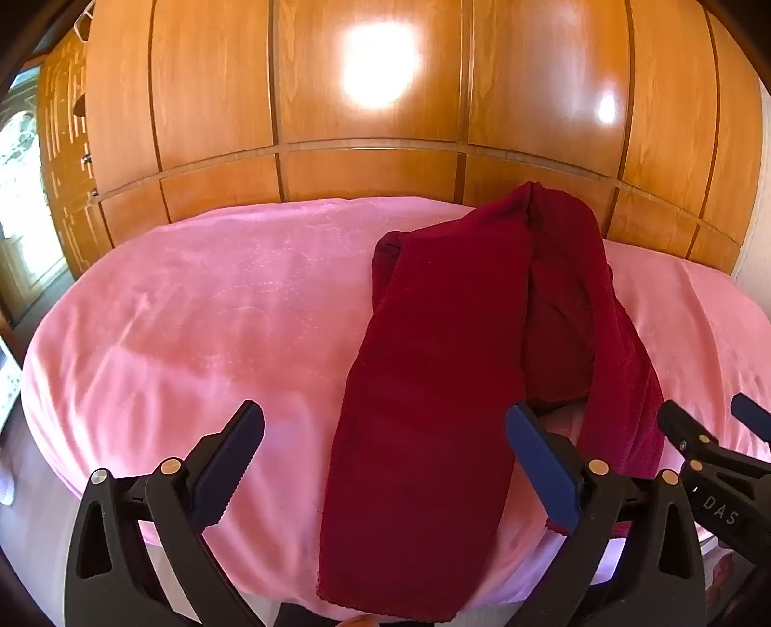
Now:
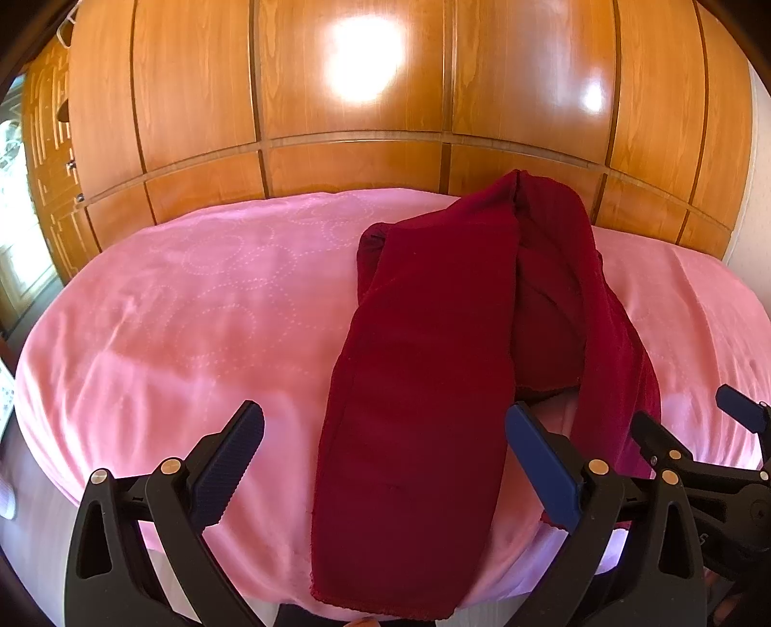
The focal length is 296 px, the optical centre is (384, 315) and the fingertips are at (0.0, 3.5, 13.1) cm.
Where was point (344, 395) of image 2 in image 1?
[359, 399]
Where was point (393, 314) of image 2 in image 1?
[409, 322]
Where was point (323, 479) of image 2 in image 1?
[336, 479]
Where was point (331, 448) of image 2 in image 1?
[344, 450]
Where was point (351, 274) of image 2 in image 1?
[366, 280]
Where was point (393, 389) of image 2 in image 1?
[407, 396]
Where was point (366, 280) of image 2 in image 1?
[381, 288]
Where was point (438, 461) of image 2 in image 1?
[449, 466]
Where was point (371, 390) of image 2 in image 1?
[386, 395]
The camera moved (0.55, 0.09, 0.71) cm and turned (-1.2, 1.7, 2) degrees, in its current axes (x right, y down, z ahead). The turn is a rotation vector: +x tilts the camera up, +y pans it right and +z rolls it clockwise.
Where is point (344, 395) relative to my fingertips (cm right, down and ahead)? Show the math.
Same point in image 1: (359, 399)
Lens distortion: small
With the camera's turn undone = (359, 399) rotated by (1.2, -1.7, -2) degrees = (353, 394)
Disparity in x = 353 - 344 = 9 px, too small to triangulate
Estimated depth ~ 20.3 cm
Right of the camera = (x - centre x) * depth / focal length = (344 - 384) * 20.3 / 296 = -2.7 cm
Down from the camera = (y - centre y) * depth / focal length = (395 - 315) * 20.3 / 296 = 5.5 cm
From the fingertips = (right, down, depth) - fingertips = (-2.7, 5.5, 20.3) - (0.0, 3.5, 13.1) = (-2.7, 2.0, 7.2) cm
Is that point where the fingertips would close? no
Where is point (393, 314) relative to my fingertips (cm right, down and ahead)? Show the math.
Same point in image 1: (409, 322)
Lens distortion: small
With the camera's turn undone = (409, 322) rotated by (1.2, -1.7, -2) degrees = (400, 315)
Disparity in x = 400 - 393 = 7 px, too small to triangulate
Estimated depth ~ 25.3 cm
Right of the camera = (x - centre x) * depth / focal length = (393 - 384) * 25.3 / 296 = 0.8 cm
Down from the camera = (y - centre y) * depth / focal length = (314 - 315) * 25.3 / 296 = -0.1 cm
From the fingertips = (right, down, depth) - fingertips = (0.8, -0.1, 25.3) - (0.0, 3.5, 13.1) = (0.8, -3.6, 12.2) cm
Is that point where the fingertips would close? no
